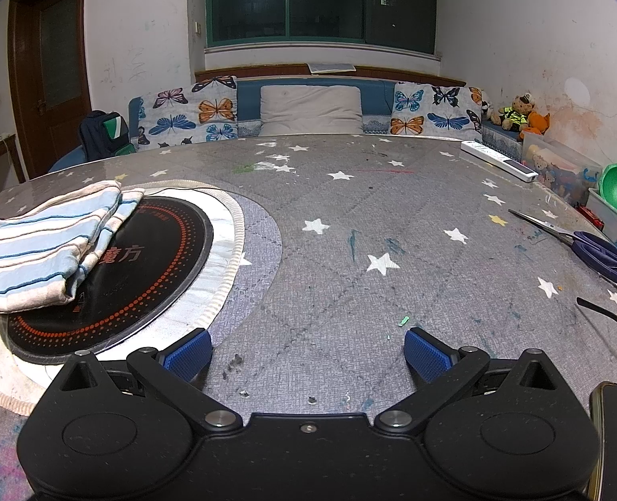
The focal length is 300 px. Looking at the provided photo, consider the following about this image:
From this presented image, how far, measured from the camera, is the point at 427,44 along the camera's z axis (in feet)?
6.82

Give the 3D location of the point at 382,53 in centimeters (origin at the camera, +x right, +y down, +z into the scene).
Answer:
(61.9, -166.5, 205.2)

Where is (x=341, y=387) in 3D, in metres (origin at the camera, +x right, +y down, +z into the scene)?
(0.016, 0.066, 0.131)

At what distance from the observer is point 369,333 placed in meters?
0.16

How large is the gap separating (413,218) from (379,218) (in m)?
0.03

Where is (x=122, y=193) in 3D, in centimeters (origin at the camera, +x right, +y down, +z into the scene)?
(-22.7, -7.1, 30.9)

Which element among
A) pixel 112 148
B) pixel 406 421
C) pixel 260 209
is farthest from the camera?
pixel 112 148

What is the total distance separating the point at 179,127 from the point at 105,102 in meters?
0.77

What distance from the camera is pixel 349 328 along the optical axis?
161 mm

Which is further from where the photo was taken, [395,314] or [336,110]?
[336,110]

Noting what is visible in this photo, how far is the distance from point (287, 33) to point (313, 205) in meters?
2.46

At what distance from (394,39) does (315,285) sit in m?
2.77

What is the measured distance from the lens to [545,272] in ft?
0.64

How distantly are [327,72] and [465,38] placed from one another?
3.997 feet

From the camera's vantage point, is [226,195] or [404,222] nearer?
[404,222]

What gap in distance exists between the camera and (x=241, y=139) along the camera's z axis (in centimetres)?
48.4

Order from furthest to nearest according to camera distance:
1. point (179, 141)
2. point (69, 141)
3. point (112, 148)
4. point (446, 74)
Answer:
point (446, 74) > point (69, 141) > point (179, 141) > point (112, 148)

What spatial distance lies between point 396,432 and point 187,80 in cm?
206.7

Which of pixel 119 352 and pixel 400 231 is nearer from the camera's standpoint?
pixel 119 352

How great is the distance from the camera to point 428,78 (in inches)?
72.42

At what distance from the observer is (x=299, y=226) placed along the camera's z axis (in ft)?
0.81

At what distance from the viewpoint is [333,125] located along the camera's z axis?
1517 millimetres

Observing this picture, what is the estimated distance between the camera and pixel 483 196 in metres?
0.32
